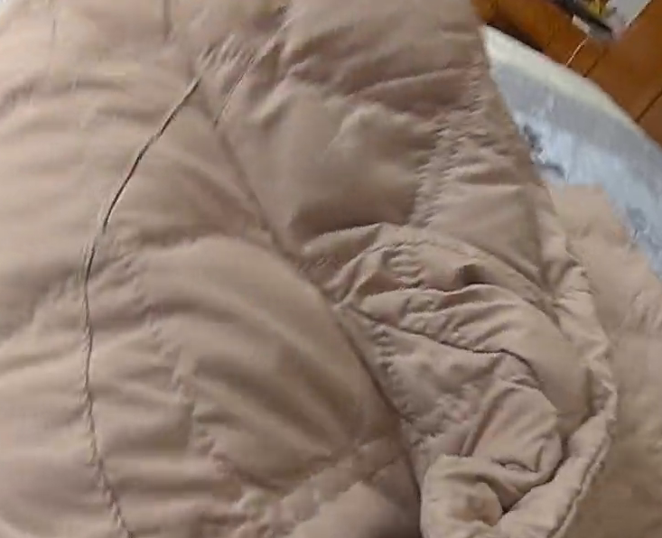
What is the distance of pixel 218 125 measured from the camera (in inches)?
5.59

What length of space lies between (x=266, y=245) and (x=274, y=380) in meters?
0.035

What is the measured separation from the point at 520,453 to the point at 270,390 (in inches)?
1.95

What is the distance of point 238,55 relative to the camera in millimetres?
148

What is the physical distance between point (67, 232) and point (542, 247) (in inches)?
4.54

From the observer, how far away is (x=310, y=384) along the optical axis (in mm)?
110

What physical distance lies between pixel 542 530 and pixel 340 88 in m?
0.117

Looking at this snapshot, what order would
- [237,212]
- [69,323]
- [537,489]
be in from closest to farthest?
[537,489]
[69,323]
[237,212]

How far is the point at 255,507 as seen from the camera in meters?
0.097

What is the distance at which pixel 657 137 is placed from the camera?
69.22 inches

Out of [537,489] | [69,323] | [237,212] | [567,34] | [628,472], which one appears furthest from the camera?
[567,34]

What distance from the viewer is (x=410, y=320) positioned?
0.117 metres

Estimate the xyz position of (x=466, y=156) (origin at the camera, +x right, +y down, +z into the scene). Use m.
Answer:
(0.034, -0.031, 0.143)

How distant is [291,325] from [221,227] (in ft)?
0.100

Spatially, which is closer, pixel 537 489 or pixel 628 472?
pixel 537 489

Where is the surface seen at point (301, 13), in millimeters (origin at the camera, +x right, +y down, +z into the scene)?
(-13, -74, 149)

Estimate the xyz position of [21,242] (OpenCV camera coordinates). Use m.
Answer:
(-0.069, -0.010, 0.110)

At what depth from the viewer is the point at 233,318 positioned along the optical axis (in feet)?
0.369

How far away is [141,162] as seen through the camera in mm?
126

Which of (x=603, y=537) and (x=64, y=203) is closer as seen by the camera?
(x=64, y=203)

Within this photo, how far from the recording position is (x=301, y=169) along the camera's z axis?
0.442 feet
